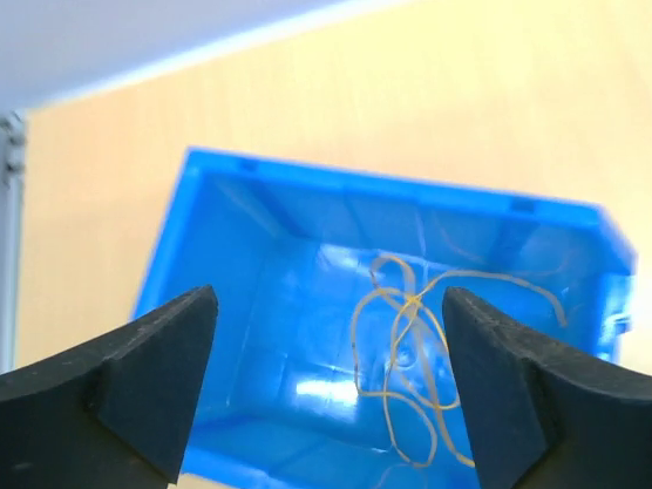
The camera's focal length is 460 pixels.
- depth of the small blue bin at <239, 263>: 29cm.
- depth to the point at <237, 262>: 29cm.
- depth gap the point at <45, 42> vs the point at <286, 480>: 18cm.
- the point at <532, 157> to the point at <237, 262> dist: 22cm.
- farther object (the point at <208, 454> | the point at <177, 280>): The point at <177, 280>.
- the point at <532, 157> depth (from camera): 32cm.
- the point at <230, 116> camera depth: 39cm.
